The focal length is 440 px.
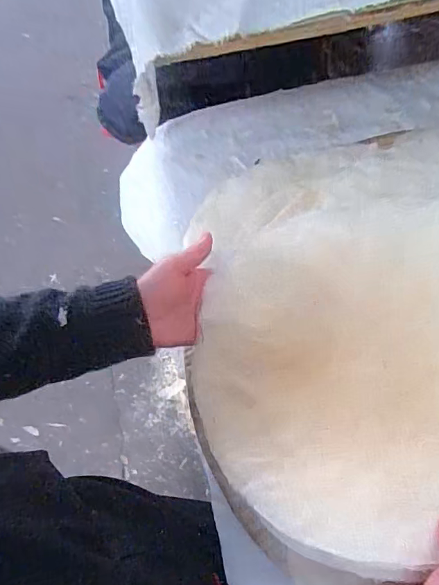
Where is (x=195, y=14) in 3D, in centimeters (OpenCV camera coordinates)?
(-1.7, -24.8, 52.4)

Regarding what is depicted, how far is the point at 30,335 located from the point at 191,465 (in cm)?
83.8

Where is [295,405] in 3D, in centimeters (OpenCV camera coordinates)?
(7.3, 11.3, 39.4)

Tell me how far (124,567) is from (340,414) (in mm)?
224

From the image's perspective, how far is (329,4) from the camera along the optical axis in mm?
531

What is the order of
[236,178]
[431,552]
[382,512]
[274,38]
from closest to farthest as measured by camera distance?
[431,552], [382,512], [274,38], [236,178]

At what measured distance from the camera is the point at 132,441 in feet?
3.896

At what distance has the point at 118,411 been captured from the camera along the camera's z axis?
4.105 feet

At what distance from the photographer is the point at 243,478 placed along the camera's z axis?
1.174 feet

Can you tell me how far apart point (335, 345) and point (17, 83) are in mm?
2209

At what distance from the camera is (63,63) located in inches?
83.00

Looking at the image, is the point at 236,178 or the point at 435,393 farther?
the point at 236,178

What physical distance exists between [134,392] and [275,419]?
0.947 m

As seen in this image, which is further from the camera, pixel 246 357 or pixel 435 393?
pixel 246 357

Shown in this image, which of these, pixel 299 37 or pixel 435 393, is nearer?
pixel 435 393

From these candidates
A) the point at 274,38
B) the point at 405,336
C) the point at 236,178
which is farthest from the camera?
the point at 236,178

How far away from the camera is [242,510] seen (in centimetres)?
36.8

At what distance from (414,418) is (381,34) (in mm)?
638

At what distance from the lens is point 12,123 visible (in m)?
2.246

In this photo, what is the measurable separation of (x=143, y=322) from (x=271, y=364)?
12.7 centimetres

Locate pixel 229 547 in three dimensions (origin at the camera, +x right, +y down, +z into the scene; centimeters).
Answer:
(0.9, 25.4, 37.6)

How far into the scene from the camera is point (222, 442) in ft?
1.261

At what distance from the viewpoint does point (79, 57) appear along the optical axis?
2085 mm
